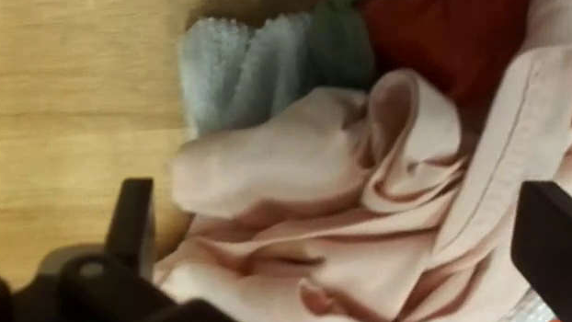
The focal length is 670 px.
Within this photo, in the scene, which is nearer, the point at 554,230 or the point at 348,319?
the point at 554,230

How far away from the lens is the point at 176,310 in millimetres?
98

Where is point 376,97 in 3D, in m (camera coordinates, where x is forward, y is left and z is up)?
(0.224, -0.029, 0.021)

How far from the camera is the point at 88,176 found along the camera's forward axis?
31.6 centimetres

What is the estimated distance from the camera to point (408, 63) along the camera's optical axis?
23.1 centimetres

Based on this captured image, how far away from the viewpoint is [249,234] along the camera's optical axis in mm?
254

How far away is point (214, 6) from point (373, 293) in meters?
0.134

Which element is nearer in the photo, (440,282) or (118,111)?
(440,282)

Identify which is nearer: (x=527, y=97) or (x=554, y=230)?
(x=554, y=230)

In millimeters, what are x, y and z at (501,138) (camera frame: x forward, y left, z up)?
(223, -68, 8)

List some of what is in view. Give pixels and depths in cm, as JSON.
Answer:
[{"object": "shirt", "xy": [336, 217], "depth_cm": 23.9}]

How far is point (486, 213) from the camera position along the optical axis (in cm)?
23.3

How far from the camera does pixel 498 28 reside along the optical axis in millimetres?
224

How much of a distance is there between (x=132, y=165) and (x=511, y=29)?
0.580 feet

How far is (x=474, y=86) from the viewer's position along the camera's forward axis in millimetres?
228

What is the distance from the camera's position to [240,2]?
286 millimetres

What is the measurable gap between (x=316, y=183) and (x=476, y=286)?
0.068 meters

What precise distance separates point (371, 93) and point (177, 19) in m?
0.103
